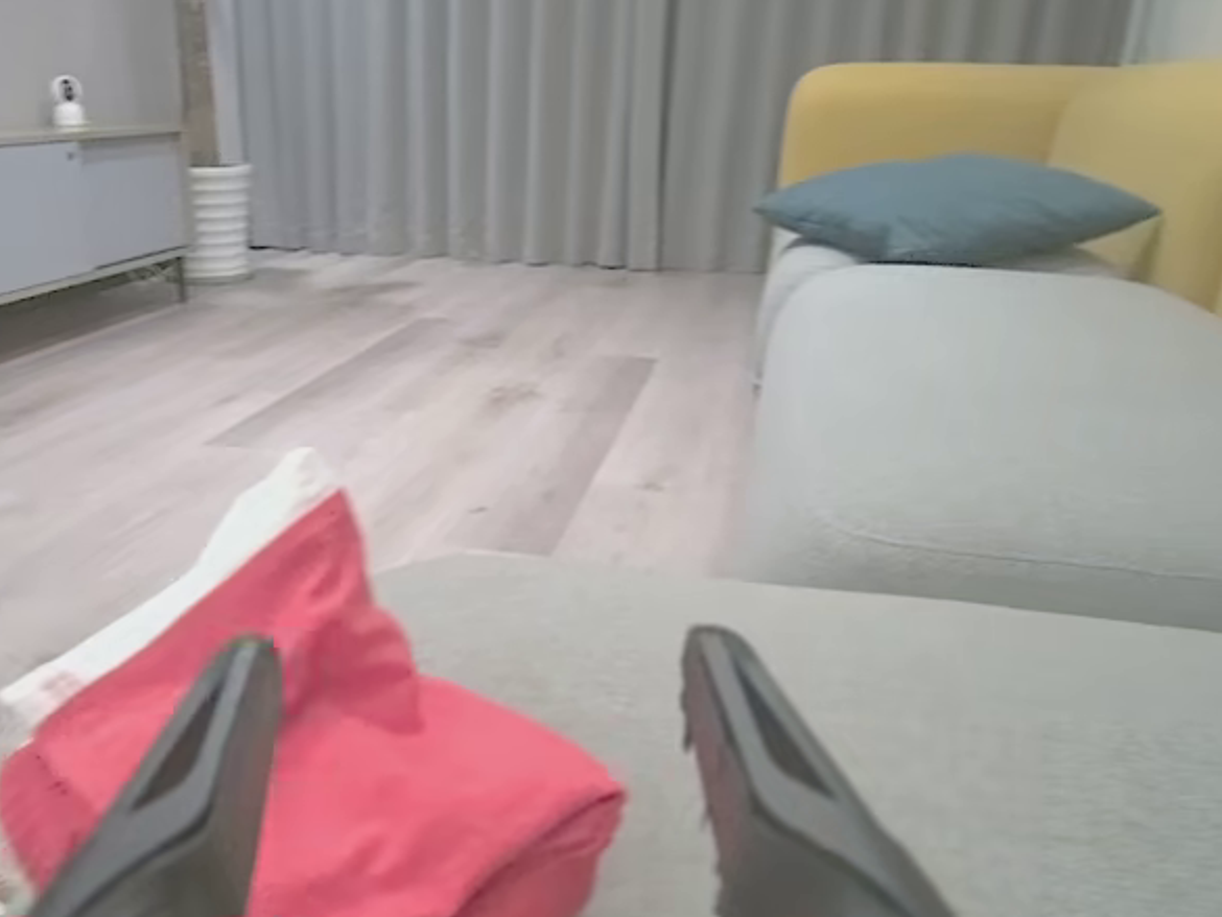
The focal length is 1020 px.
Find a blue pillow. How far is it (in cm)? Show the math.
Pixel: (961, 209)
Endpoints: (757, 210), (1158, 210)
Size in pixels = 1158 - 757 = 401 px
True size ~ 65.2 cm
Depth = focal length * true size / size in pixels = 1020 * 65.2 / 401 = 165.8 cm
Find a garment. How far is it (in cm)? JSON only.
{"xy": [441, 819], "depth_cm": 25.7}
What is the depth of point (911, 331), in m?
1.097
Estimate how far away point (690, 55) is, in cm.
348.1
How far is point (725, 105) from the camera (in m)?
3.511
